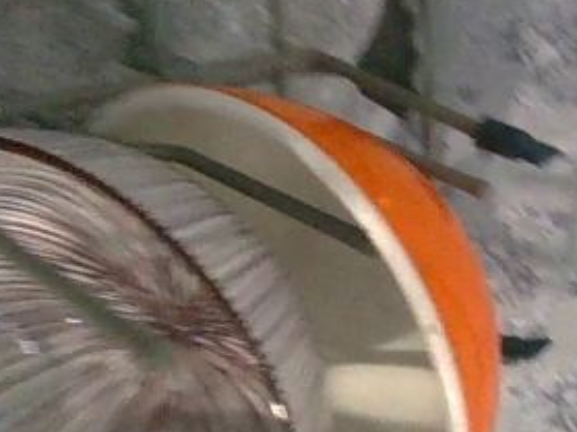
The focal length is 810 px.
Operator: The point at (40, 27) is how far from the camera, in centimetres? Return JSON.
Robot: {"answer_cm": 22.4}
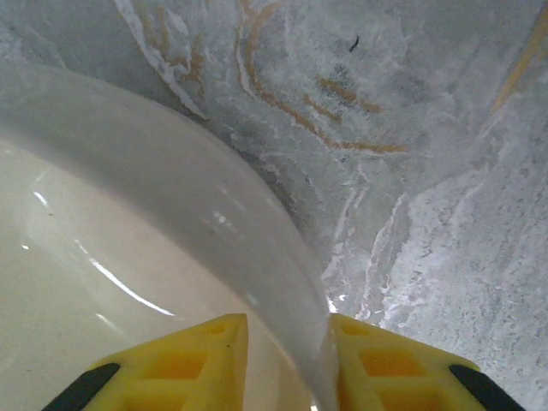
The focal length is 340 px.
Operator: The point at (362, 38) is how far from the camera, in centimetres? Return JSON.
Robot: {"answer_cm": 7.8}
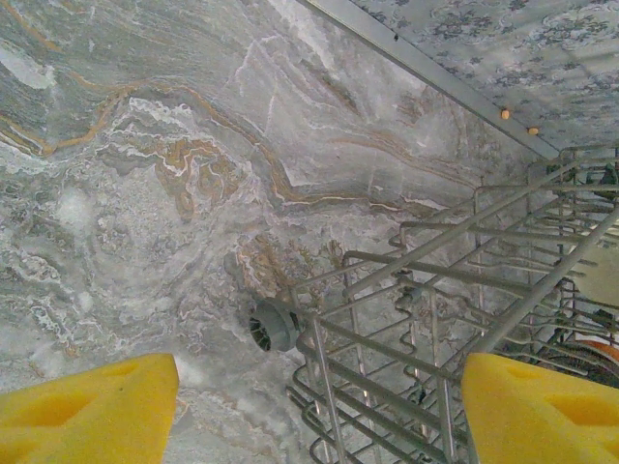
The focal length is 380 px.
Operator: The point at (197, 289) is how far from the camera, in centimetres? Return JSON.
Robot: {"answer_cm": 23.3}
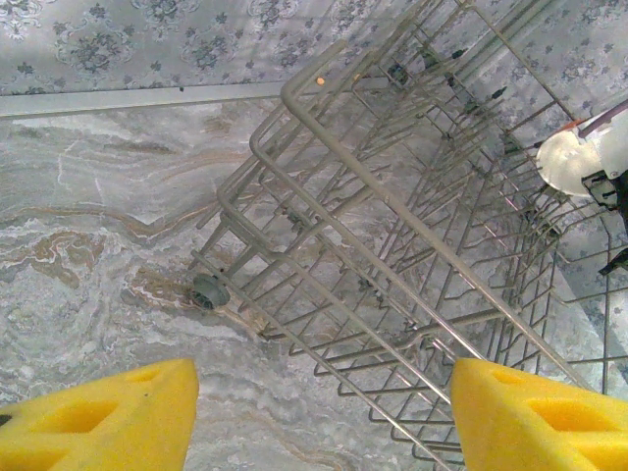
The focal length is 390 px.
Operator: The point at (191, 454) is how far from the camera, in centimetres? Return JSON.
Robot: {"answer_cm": 30.3}
